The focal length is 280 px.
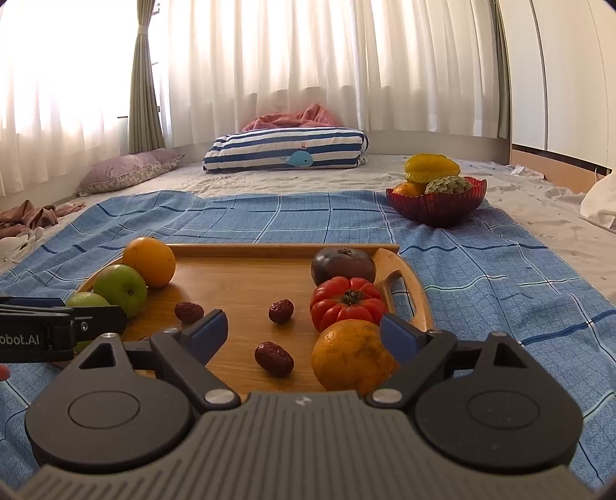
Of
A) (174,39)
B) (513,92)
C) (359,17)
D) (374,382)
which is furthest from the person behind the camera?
(174,39)

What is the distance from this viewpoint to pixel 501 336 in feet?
0.245

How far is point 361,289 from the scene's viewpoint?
0.232 metres

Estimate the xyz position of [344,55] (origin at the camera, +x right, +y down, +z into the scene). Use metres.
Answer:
(0.230, -1.099, 1.395)

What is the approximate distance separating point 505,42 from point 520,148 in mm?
656

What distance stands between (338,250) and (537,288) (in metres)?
0.259

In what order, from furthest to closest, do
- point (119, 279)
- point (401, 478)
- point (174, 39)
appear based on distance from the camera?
1. point (174, 39)
2. point (119, 279)
3. point (401, 478)

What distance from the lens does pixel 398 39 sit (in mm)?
1299

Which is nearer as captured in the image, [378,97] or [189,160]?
[378,97]

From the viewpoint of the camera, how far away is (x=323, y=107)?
5.048 feet

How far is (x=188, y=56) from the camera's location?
1444 millimetres

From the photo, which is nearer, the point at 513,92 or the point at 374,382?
the point at 374,382

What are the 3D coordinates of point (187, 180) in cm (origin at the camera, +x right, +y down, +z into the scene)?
(-51.5, -28.4, 116.7)

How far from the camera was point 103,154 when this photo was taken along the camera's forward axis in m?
1.282

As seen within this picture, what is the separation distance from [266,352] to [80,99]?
1694 mm

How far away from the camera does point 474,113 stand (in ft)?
4.522

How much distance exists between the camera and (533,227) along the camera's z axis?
1.470 ft

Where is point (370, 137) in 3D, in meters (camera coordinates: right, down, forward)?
(0.380, -0.623, 1.564)

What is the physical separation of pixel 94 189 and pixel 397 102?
173.7cm

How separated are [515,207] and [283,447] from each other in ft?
2.484

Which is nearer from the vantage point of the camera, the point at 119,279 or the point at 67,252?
the point at 119,279

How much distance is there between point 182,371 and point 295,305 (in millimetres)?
222

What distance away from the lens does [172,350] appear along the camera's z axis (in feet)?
0.243
